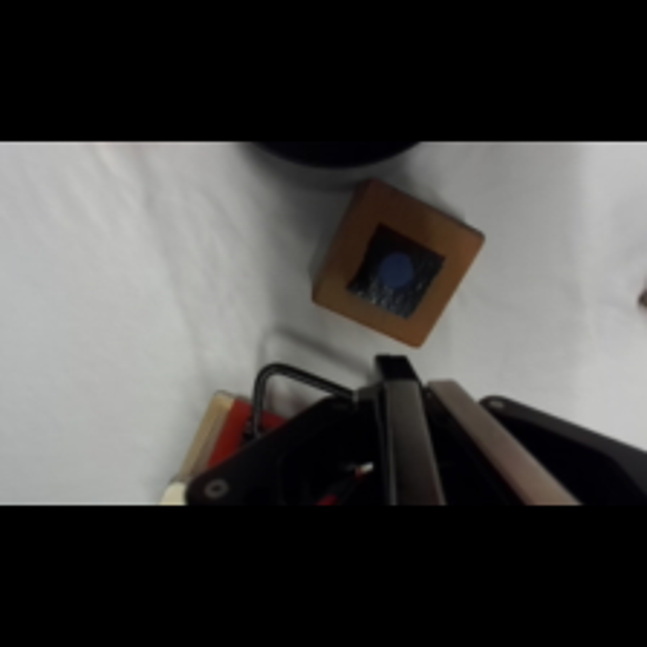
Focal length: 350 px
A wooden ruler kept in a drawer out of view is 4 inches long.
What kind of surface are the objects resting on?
They are resting on a white, slightly wrinkled surface that looks like cloth.
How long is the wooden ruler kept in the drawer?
The wooden ruler is 4 inches long.
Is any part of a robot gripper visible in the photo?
Yes, part of a gripper is visible at the bottom.
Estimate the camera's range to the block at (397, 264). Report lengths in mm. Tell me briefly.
235 mm.
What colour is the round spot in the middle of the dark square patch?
The round spot is blue.
